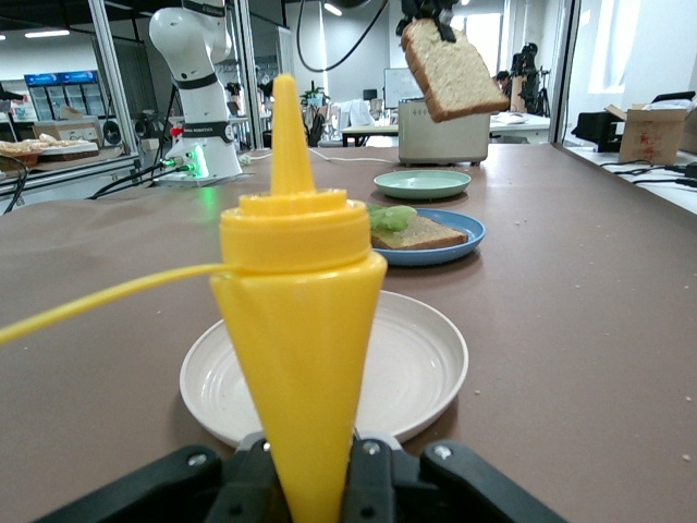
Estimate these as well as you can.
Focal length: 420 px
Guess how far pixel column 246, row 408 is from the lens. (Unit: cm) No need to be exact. approx. 27 cm
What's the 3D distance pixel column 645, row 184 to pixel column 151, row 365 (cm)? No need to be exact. approx. 97 cm
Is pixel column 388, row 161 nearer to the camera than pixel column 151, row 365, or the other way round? pixel column 151, row 365
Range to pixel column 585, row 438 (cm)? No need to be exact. approx. 25 cm
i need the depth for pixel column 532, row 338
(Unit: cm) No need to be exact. approx. 35 cm
